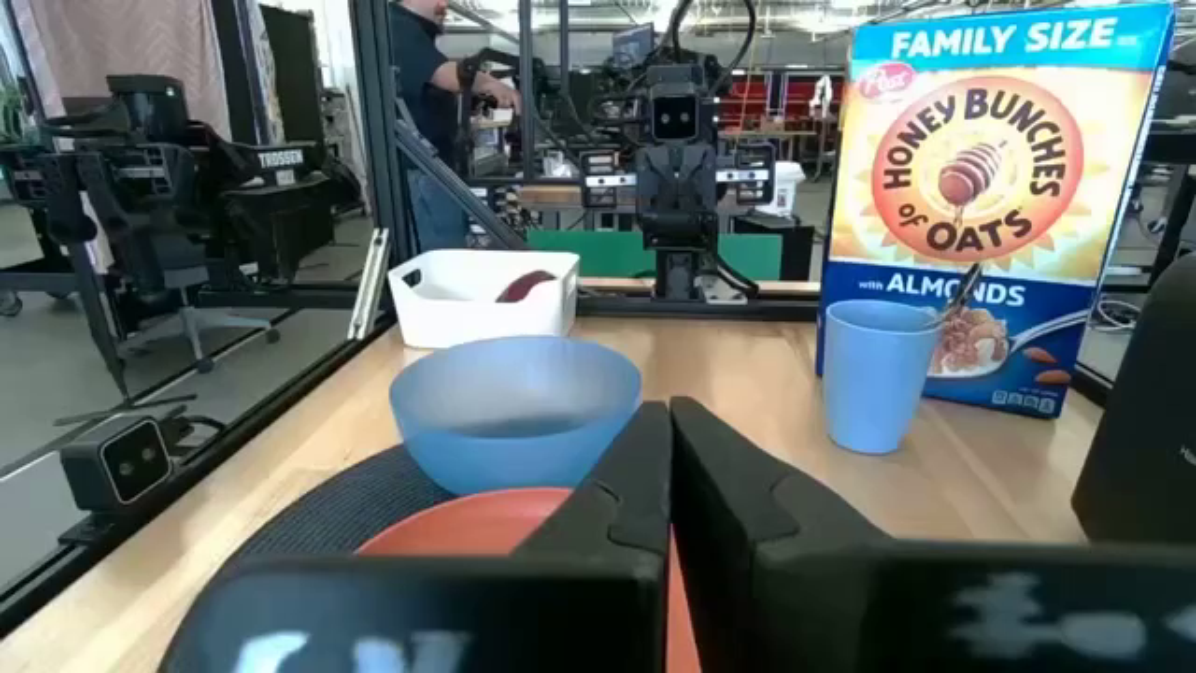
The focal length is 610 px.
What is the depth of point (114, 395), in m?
2.517
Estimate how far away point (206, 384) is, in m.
2.659
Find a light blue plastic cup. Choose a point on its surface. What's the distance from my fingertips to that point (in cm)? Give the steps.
Where the fingertips would meet: at (654, 437), depth: about 10.9 cm
Light blue plastic cup: at (882, 333), depth: about 40.5 cm
Forward = object depth - fingertip depth = 40.5 - 10.9 = 29.6 cm
Right of the fingertips: about 18.2 cm
Down from the fingertips: about -1.9 cm
Distance = sqrt(forward^2 + right^2 + down^2) = sqrt(29.6^2 + 18.2^2 + (-1.9)^2) = 34.8 cm
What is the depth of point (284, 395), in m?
0.541
